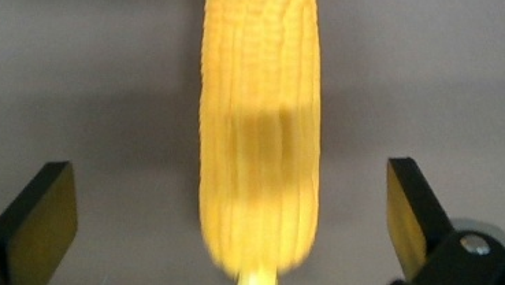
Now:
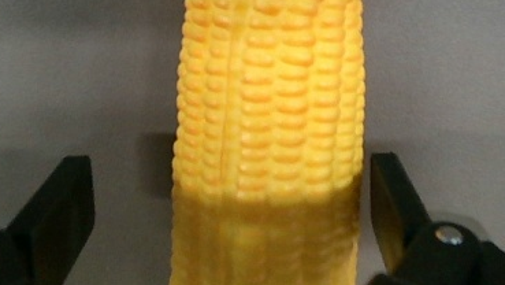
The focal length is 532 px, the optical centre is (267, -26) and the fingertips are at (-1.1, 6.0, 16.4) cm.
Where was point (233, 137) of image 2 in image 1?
[237, 89]
